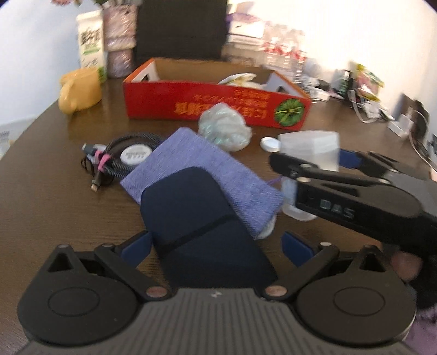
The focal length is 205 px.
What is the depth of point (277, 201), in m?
0.171
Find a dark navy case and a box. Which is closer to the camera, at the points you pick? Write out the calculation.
Dark navy case: pixel (202, 227), depth ≈ 14.4 cm
Box: pixel (310, 148), depth ≈ 16.9 cm
Comparison: 14.4 < 16.9
Answer: dark navy case
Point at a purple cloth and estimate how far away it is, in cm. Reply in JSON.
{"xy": [218, 166], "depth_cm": 19.7}
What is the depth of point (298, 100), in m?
0.318
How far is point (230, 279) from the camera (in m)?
0.120
